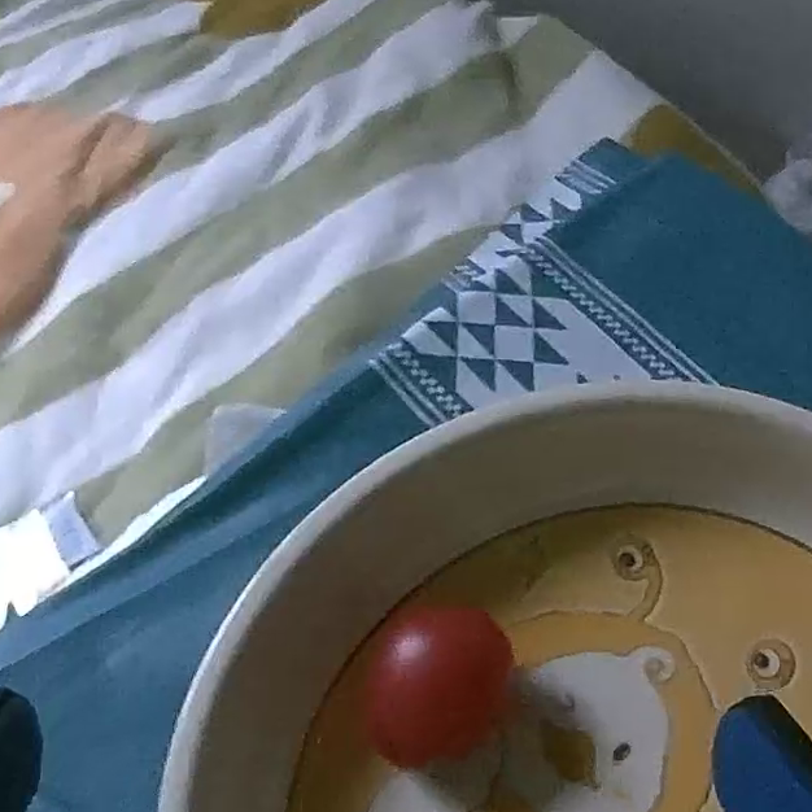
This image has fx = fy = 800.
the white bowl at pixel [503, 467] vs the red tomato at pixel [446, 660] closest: the red tomato
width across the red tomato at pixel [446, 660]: 1.1 inches
